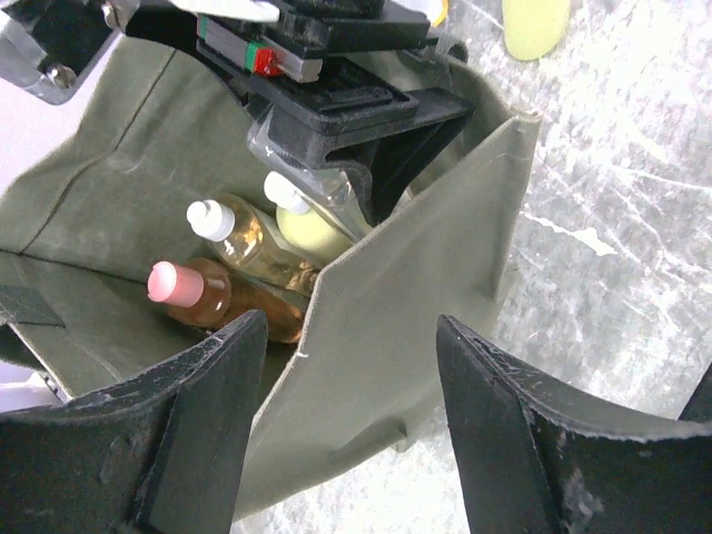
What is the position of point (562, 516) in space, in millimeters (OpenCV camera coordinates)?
(31, 37, 65)

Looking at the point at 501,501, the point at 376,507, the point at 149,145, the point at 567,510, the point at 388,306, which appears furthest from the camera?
the point at 376,507

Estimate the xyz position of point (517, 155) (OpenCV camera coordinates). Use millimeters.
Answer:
(79, -55, 209)

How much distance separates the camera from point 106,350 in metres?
0.260

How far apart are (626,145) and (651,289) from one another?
0.142 meters

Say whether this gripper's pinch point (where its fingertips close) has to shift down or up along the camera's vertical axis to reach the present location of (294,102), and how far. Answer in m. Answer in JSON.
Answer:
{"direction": "up", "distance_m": 0.066}

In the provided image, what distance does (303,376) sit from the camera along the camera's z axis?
0.196 m

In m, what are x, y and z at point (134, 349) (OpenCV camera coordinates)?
(-0.143, 0.052, 0.281)

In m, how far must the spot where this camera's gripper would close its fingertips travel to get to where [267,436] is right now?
0.086

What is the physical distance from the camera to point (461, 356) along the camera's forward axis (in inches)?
4.65

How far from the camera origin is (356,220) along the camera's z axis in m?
0.240

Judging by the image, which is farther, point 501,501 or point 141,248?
point 141,248

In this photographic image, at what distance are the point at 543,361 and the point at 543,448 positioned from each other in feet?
1.212

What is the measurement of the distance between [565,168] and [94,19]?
1.407ft

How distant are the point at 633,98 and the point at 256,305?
41.4 cm

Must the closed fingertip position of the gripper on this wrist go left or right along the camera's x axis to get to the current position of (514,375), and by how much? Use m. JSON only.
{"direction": "right", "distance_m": 0.033}

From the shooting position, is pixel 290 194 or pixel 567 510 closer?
pixel 567 510

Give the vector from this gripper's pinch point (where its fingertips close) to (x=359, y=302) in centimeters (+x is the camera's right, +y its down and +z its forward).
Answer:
(0.1, -0.4, 5.6)

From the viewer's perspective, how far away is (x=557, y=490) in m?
0.062

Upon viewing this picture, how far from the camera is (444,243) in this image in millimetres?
239

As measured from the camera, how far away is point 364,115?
13.4 cm

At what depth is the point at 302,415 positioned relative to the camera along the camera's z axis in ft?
0.704

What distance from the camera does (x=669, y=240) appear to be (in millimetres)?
385

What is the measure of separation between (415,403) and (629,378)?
0.611ft

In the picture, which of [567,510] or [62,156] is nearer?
[567,510]

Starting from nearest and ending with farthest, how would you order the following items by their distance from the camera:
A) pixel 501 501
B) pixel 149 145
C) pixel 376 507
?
1. pixel 501 501
2. pixel 149 145
3. pixel 376 507

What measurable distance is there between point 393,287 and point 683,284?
0.305 metres
